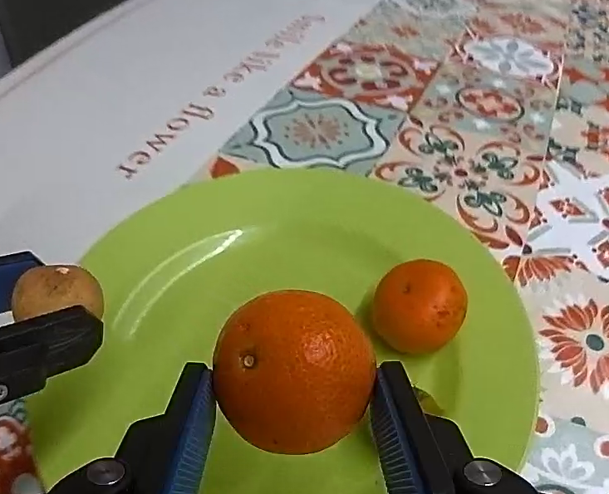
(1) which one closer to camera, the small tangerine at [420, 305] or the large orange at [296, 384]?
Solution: large orange
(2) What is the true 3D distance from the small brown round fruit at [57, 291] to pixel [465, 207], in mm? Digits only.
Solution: 224
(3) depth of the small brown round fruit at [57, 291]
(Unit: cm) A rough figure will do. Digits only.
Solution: 14
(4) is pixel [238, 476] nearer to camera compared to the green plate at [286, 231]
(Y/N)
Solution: Y
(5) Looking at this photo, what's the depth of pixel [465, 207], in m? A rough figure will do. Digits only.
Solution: 0.28
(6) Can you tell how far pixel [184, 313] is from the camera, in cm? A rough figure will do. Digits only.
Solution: 24
